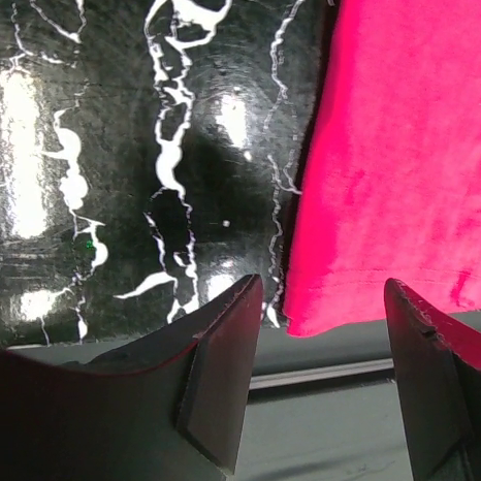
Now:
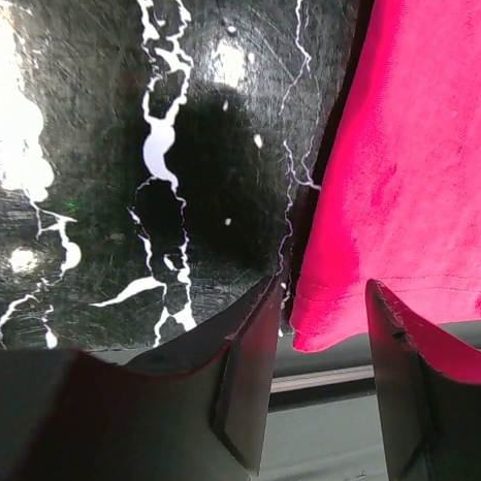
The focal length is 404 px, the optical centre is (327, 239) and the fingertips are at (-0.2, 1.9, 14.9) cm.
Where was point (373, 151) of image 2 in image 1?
[341, 158]
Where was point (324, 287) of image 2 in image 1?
[309, 277]
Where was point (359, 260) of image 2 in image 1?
[339, 253]
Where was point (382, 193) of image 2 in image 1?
[353, 194]
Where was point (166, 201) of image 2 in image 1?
[175, 207]
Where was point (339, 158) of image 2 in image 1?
[313, 165]
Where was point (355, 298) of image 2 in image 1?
[338, 287]
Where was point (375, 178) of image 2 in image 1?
[345, 181]
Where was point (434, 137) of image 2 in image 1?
[393, 147]
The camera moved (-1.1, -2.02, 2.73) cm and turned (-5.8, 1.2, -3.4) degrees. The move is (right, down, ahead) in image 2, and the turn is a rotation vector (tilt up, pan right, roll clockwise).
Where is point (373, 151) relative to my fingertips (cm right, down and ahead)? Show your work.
Match in image 1: (341, 158)
Lens distortion: small
Corrected for the turn = (341, 158) rotated by (5.8, -1.2, 3.4) degrees = (339, 115)
Parallax in y = 115 - 151 = -36 px
Pixels from centre = 115 - 239 = -124 px
Depth = (focal length × move down - pixels from centre × move ahead) / parallax = (404 × (-2.02) - (-124) × 2.73) / (-36) = (-816.08 - (-338.52)) / (-36) = -477.56 / (-36) = 13.3 cm
Right of the camera = (x - centre x) × depth / focal length = (373 - 327) × 13.3 / 404 = 1.5 cm
Down from the camera = (y - centre y) × depth / focal length = (151 - 239) × 13.3 / 404 = -2.9 cm
Offset = (right, down, depth) - fingertips = (1.5, -2.9, 13.3) - (-0.2, 1.9, 14.9) = (1.7, -4.8, -1.6) cm
Between the fingers? no
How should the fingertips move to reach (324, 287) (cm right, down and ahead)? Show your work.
Match in image 1: (309, 277)
Lens distortion: small
Corrected for the turn = (309, 277) rotated by (5.8, -1.2, 3.4) degrees = (300, 235)
Parallax in y = 235 - 287 = -52 px
Pixels from centre = 235 - 239 = -4 px
Depth = (focal length × move down - pixels from centre × move ahead) / parallax = (404 × (-2.02) - (-4) × 2.73) / (-52) = (-816.08 - (-10.92)) / (-52) = -805.16 / (-52) = 15.5 cm
Right of the camera = (x - centre x) × depth / focal length = (324 - 327) × 15.5 / 404 = -0.1 cm
Down from the camera = (y - centre y) × depth / focal length = (287 - 239) × 15.5 / 404 = 1.8 cm
Offset = (right, down, depth) - fingertips = (-0.1, 1.8, 15.5) - (-0.2, 1.9, 14.9) = (0.1, -0.1, 0.6) cm
Between the fingers? yes
